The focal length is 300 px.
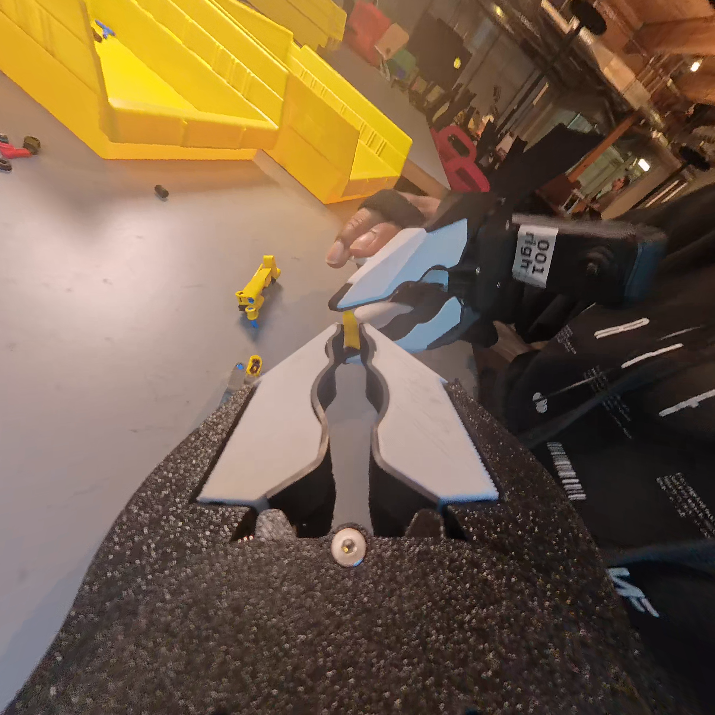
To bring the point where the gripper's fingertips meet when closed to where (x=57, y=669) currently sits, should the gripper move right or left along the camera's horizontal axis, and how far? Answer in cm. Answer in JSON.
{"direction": "left", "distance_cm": 4.2}

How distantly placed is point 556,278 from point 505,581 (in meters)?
0.21

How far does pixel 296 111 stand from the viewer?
0.37 meters

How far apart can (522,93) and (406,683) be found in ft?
21.11

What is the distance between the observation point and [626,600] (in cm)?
16.0

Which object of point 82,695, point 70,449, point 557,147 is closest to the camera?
point 82,695

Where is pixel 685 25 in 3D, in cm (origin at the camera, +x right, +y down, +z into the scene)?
(411.8, -416.5, 376.7)

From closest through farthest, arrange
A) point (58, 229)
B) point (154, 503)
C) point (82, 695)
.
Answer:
point (82, 695) → point (154, 503) → point (58, 229)

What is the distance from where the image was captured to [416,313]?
187 millimetres

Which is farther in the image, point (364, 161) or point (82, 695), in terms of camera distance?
point (364, 161)

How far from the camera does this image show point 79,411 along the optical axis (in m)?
0.15

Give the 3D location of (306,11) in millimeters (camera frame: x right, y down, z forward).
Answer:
(-120, -809, 702)

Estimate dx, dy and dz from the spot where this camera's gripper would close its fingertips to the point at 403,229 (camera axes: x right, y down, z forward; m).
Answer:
(0.025, -0.055, 0.010)

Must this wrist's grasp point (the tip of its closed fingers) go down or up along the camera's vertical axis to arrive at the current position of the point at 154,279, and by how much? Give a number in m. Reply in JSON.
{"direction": "up", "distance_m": 0.041}

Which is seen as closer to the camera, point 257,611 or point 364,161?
point 257,611

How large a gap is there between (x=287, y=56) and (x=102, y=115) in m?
0.46

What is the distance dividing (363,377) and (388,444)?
189 millimetres

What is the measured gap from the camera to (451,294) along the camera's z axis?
195 mm

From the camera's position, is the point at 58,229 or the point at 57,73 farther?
the point at 57,73

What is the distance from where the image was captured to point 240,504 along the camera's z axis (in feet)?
0.21

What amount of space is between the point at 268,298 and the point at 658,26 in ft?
23.71

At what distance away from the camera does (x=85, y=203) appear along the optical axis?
22.0 centimetres

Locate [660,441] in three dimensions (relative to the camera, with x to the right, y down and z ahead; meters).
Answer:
(0.185, 0.051, 0.184)

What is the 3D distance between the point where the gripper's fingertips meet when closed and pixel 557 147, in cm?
131.1

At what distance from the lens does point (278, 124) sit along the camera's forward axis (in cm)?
36.3

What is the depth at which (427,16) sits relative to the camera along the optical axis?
3635mm

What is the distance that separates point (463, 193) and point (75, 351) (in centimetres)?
23.0
